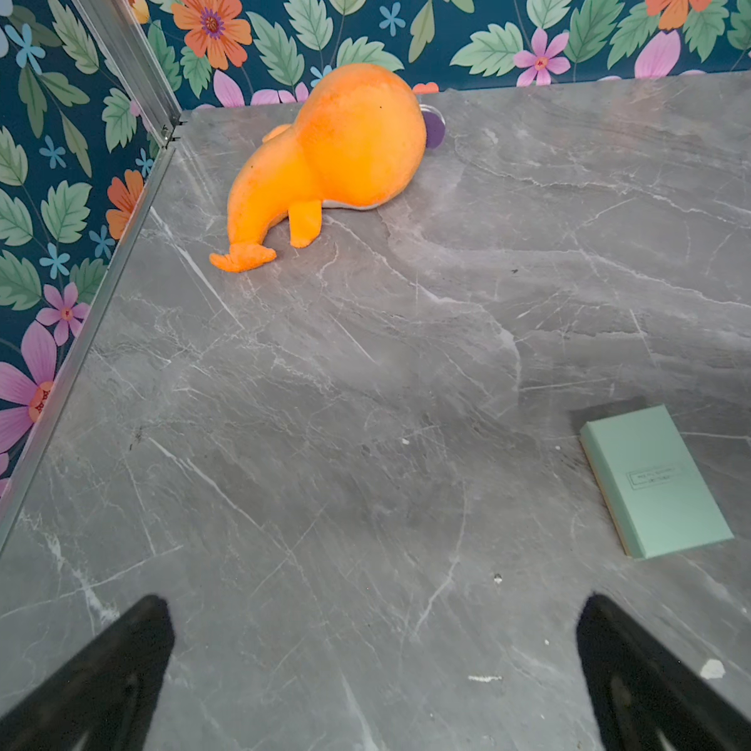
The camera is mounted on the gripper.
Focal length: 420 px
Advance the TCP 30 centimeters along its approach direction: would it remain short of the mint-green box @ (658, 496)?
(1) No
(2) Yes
(1) No
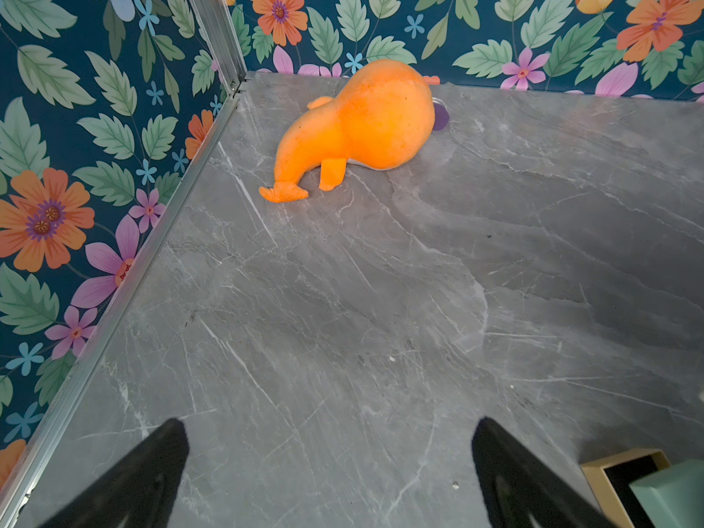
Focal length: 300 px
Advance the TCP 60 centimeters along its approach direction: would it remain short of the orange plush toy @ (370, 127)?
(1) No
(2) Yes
(1) No
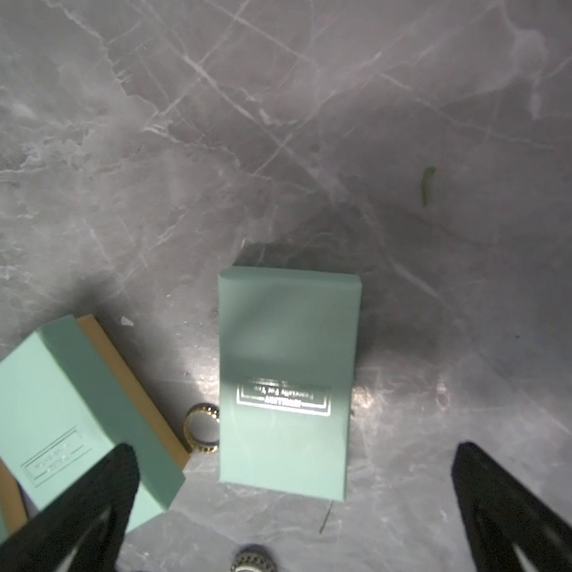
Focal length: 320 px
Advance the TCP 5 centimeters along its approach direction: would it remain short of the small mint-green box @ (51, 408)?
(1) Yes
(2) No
(2) No
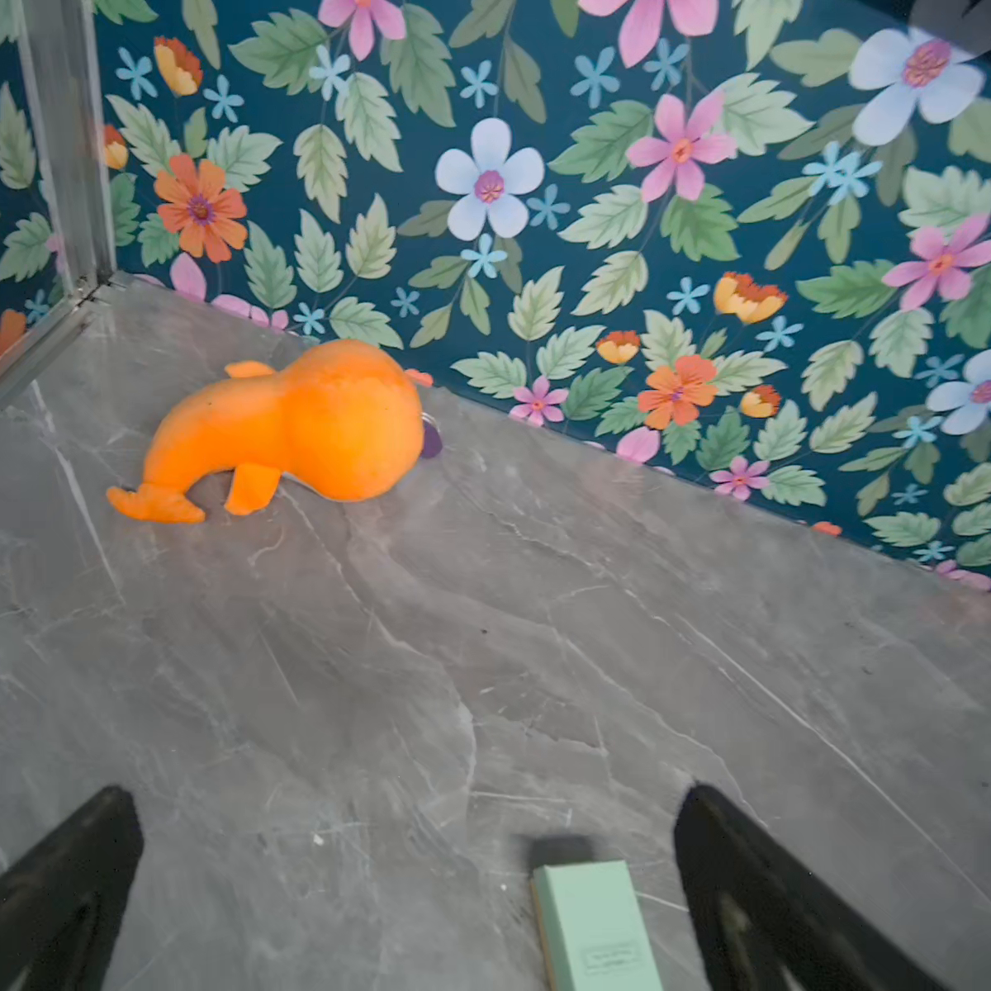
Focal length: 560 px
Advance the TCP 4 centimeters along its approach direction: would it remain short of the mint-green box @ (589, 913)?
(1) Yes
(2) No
(1) Yes
